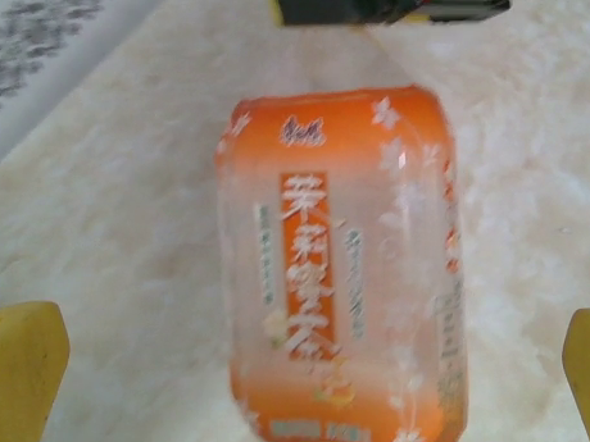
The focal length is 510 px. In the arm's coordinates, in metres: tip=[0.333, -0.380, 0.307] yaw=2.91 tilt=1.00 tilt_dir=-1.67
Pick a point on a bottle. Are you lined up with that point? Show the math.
Bottle: pixel (343, 265)
Going straight down, the gripper lands at: (373, 384)
Gap right in the image: about -0.007 m
Gap up in the image: about 0.038 m
Image right, in the arm's axes = (cos(yaw), sin(yaw)) = (cos(2.91), sin(2.91)) = (-0.973, 0.230)
Image up, in the arm's axes = (-sin(yaw), cos(yaw)) = (-0.230, -0.973)
Move = gap right * image right + gap up * image up = -0.007 * (-0.973, 0.230) + 0.038 * (-0.230, -0.973) = (-0.002, -0.039) m
Target = tip + move = (0.333, -0.380) + (-0.002, -0.039) = (0.331, -0.419) m
Distance to move = sqrt((-0.002)^2 + (-0.039)^2) = 0.039 m
Lined up (within 0.02 m)? 0.039 >= 0.02, so no
